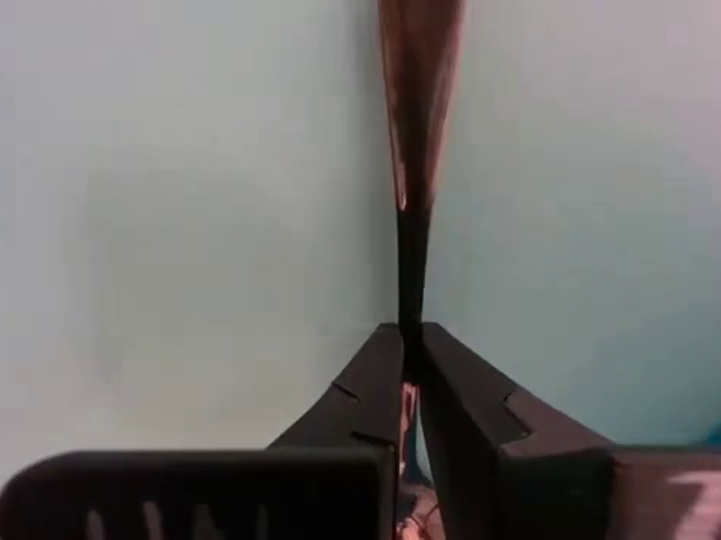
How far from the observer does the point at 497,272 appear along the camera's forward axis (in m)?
0.111

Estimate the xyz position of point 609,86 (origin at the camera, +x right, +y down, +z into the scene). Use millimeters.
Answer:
(52, -39, 101)

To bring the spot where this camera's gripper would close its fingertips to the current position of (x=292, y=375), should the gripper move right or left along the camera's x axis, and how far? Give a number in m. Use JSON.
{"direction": "left", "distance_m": 0.030}

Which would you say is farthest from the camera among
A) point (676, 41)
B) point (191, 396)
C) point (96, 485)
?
point (191, 396)

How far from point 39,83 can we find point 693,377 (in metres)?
0.163

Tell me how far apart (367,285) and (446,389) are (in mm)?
39

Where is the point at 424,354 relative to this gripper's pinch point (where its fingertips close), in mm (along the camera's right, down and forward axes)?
(-2, -3, -16)

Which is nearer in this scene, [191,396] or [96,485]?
[96,485]

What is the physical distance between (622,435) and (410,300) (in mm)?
66

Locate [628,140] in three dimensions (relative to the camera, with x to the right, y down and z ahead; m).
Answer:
(0.058, -0.028, 0.103)

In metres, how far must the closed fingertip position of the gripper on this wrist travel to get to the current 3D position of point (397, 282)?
0.017

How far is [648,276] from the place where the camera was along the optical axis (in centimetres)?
11.0

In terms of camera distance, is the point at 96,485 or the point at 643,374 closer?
the point at 96,485

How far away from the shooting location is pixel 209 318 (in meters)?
0.117

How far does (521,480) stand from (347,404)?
0.025 m

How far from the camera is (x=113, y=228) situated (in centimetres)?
11.3

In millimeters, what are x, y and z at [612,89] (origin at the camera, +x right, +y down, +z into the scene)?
(53, -38, 101)

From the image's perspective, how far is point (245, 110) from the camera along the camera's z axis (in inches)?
4.13

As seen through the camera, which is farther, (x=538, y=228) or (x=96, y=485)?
(x=538, y=228)

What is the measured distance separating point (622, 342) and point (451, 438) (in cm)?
6.0

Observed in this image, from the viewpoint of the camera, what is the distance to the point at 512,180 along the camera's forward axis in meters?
0.106

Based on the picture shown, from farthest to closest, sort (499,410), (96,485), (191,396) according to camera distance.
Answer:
(191,396) → (499,410) → (96,485)

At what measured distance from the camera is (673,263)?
0.109 meters

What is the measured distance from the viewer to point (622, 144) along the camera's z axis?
0.339 feet

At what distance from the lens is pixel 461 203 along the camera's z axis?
10.8cm

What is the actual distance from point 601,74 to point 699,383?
0.077 m
